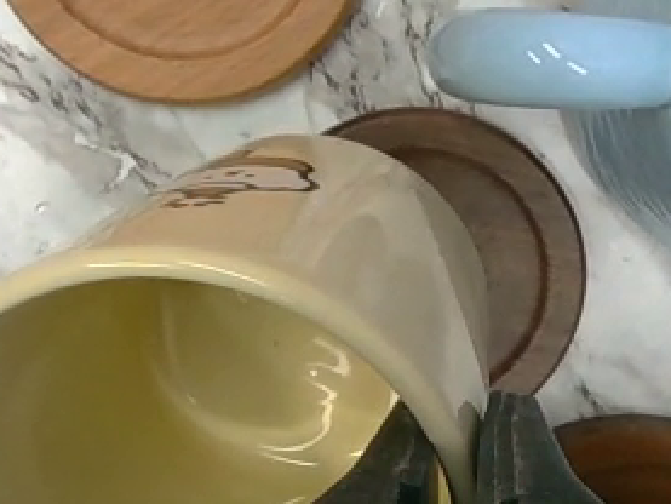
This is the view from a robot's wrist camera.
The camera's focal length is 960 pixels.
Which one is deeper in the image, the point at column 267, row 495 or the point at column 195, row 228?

The point at column 267, row 495.

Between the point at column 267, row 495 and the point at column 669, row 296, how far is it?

13.2 cm.

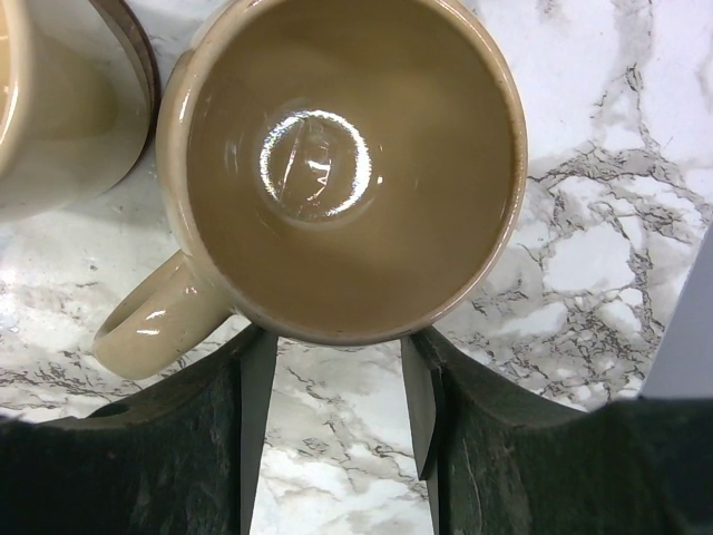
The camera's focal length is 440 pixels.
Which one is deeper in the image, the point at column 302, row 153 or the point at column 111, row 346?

The point at column 302, row 153.

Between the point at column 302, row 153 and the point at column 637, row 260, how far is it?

20.4 cm.

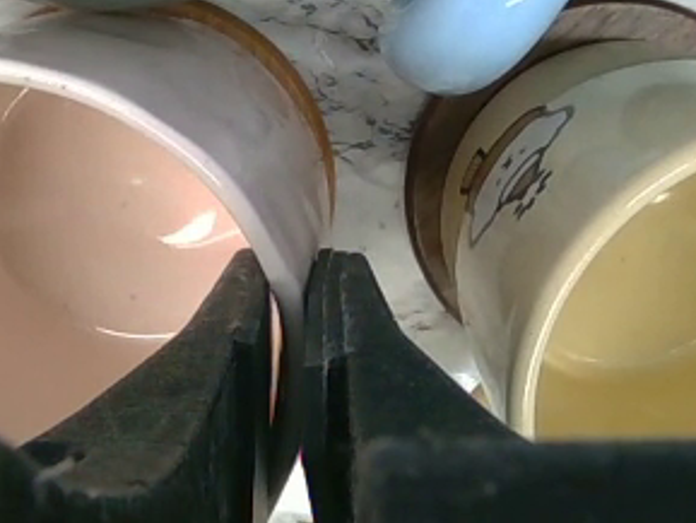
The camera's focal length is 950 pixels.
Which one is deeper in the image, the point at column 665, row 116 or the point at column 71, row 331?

The point at column 71, row 331.

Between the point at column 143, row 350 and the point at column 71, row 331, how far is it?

1.7 cm.

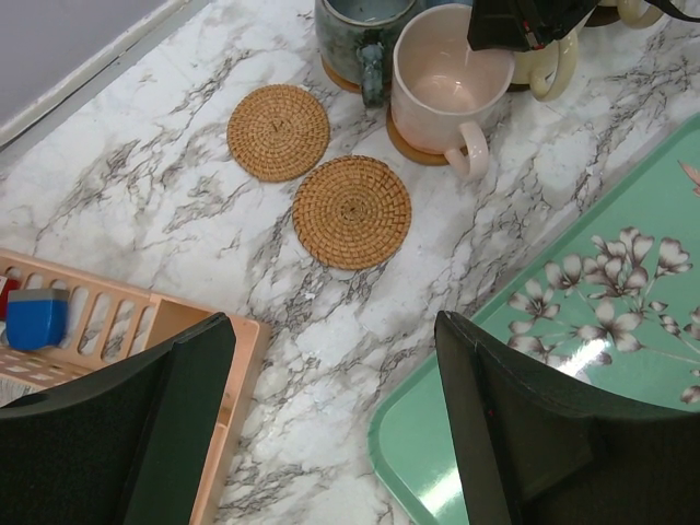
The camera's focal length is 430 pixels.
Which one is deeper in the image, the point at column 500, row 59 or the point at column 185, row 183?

The point at column 185, row 183.

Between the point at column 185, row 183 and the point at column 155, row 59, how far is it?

14.2 cm.

